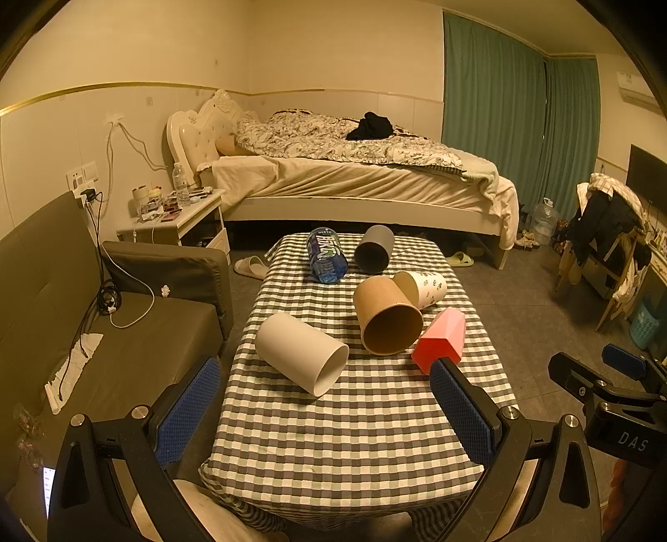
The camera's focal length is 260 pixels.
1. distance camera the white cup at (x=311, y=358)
268 mm
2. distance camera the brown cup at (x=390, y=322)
372 mm
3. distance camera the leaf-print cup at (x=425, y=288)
381 mm
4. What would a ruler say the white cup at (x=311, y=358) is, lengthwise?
119 mm
